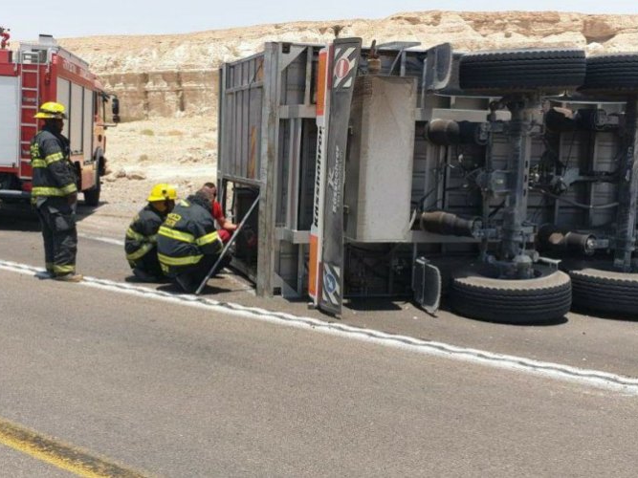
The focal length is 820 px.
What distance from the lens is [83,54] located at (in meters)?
78.7

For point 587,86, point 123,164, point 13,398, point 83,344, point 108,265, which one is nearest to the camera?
point 13,398

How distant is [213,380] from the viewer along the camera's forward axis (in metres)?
5.69

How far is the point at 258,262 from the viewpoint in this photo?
8693 millimetres

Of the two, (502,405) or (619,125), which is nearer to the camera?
(502,405)

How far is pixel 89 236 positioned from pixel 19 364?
8118 millimetres

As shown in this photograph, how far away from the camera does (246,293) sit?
9.06 metres

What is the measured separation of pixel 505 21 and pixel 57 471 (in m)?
78.2

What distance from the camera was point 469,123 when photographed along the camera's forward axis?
847cm

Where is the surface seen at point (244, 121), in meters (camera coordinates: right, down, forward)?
(-0.88, -1.38, 9.63)

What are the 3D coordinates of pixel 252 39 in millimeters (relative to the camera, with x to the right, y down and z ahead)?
(-6157, -18343, 75299)

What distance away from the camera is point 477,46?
70.8m

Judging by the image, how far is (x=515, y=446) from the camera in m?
4.60

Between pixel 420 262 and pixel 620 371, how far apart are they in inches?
104

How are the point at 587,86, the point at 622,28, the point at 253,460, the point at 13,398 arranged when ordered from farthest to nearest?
1. the point at 622,28
2. the point at 587,86
3. the point at 13,398
4. the point at 253,460

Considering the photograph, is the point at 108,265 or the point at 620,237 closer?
the point at 620,237

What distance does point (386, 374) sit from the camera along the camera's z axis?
6000 millimetres

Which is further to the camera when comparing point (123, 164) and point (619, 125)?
point (123, 164)

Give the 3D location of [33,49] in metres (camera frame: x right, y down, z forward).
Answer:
(-4.90, -3.26, 14.07)

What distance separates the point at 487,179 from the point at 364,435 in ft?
13.9

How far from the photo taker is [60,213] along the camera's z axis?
9.35m

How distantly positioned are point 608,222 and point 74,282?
21.1 feet

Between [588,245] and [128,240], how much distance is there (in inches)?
203
